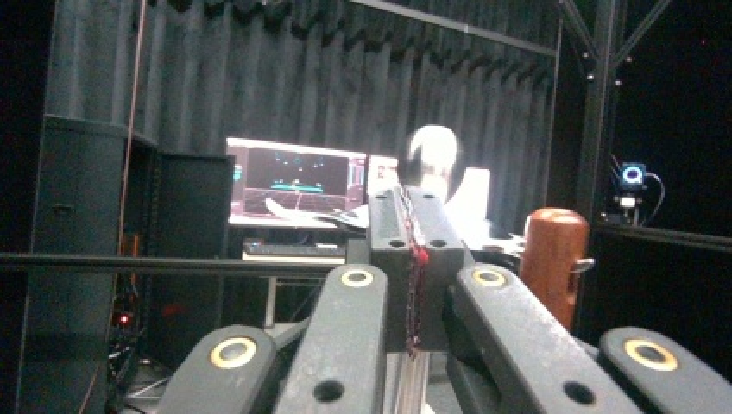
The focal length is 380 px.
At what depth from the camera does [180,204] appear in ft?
5.435

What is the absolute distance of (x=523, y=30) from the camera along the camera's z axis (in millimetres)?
2383

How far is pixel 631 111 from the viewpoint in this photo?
136.4 cm

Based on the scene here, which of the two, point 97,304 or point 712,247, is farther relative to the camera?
point 97,304

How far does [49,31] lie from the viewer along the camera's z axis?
0.931m

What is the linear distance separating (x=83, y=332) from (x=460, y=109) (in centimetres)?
209.9

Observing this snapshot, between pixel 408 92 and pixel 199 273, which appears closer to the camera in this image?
pixel 199 273

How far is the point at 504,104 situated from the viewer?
2.381 metres

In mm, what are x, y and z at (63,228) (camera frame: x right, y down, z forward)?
(-984, 68, 1207)

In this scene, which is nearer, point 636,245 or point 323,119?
point 636,245

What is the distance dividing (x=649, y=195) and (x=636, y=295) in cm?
35.2

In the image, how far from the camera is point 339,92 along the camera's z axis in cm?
205.5

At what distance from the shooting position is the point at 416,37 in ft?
7.075

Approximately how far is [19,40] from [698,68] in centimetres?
191.5

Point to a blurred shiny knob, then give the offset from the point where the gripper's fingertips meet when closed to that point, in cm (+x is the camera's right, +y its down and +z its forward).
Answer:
(435, 156), offset (2.0, -2.9, 4.6)

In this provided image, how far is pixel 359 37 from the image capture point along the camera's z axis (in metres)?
2.059

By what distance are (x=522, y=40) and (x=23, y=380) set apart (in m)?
2.891

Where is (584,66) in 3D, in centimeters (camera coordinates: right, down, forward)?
(83.6, -54.1, 142.5)
